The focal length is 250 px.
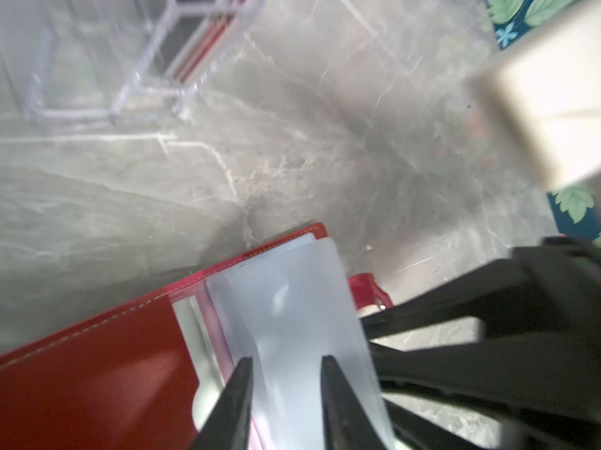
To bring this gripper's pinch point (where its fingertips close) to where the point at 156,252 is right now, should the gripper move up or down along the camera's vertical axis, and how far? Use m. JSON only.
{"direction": "up", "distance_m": 0.039}

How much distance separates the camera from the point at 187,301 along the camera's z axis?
0.403ft

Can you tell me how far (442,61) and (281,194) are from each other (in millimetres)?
324

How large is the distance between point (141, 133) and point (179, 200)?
37 mm

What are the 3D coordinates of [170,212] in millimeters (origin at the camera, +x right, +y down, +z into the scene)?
(-67, -6, 127)

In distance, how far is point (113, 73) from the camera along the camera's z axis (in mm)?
124

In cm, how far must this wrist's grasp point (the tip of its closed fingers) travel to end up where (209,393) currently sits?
5.4

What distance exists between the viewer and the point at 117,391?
0.10m

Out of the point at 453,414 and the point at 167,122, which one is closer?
the point at 167,122

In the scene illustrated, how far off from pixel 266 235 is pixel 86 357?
0.10 m

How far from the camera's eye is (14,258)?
9.4 centimetres

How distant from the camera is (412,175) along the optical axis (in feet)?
0.82

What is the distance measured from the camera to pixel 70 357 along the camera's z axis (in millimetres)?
95

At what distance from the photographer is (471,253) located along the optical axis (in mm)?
283

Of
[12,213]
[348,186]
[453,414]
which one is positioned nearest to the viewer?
[12,213]

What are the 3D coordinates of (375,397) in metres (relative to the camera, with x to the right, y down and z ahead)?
(0.028, 0.060, 0.093)

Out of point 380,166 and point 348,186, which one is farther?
point 380,166

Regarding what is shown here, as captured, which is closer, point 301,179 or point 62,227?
point 62,227

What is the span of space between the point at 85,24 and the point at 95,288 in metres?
0.12

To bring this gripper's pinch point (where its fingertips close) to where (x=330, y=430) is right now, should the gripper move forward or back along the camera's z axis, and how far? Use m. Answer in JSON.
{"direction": "back", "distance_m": 0.021}

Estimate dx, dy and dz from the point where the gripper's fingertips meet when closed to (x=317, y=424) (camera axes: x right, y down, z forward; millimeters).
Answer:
(11, 31, 17)

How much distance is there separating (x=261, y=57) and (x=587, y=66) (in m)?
0.17

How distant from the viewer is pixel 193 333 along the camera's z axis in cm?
12.2

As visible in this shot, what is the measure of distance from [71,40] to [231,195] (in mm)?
99

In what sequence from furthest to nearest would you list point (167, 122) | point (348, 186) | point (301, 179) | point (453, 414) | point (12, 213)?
point (453, 414), point (348, 186), point (301, 179), point (167, 122), point (12, 213)

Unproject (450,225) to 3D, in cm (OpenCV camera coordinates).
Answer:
(15.6, 0.1, 27.0)

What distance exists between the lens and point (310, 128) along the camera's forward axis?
0.624ft
